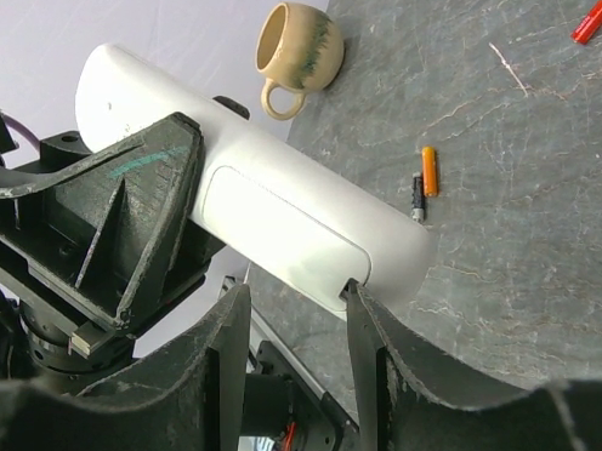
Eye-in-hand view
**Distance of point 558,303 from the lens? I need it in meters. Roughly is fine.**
About 0.27 m.

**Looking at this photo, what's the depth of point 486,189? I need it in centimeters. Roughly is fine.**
I'd say 34 cm.

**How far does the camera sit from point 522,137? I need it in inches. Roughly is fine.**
13 in.

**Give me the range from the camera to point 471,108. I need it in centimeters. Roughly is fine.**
The camera is 37 cm from point 471,108.

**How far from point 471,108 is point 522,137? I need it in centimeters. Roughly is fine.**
Approximately 6 cm.

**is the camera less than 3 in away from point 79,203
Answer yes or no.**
no

